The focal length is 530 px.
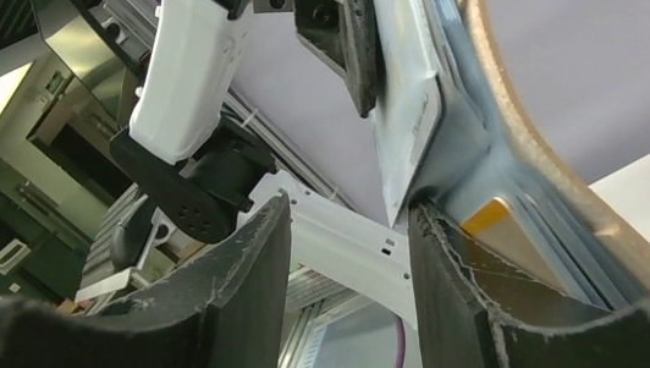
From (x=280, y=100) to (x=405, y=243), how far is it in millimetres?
393

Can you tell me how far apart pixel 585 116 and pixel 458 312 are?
0.664m

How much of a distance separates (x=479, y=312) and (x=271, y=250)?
0.052m

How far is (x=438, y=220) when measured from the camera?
4.62 inches

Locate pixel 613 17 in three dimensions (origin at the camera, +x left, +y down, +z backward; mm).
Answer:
(-331, -190, -572)

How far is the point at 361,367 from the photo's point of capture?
769 millimetres

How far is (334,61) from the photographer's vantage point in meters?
0.171

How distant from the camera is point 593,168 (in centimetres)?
68.9

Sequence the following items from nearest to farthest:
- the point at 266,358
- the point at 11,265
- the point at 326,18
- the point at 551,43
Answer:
the point at 266,358
the point at 326,18
the point at 551,43
the point at 11,265

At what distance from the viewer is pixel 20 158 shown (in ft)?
15.358

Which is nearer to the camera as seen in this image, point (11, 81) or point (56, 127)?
point (11, 81)

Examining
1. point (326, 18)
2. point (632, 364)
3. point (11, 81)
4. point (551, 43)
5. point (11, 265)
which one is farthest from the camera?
point (11, 265)

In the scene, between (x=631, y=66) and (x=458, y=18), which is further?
(x=631, y=66)

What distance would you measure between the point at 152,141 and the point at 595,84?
51.6 centimetres

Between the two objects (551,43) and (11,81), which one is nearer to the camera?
(551,43)

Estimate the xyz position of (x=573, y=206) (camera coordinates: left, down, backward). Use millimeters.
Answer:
(-40, 4, -84)

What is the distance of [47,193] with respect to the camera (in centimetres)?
477.0

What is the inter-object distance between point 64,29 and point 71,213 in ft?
15.096

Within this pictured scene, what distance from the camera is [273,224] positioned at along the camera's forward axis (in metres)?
0.118

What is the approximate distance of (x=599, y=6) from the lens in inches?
22.42

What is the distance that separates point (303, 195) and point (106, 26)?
435 millimetres

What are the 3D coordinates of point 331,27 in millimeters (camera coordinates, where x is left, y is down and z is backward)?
(-3, -56, -185)

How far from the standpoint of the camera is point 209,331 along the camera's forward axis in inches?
2.62
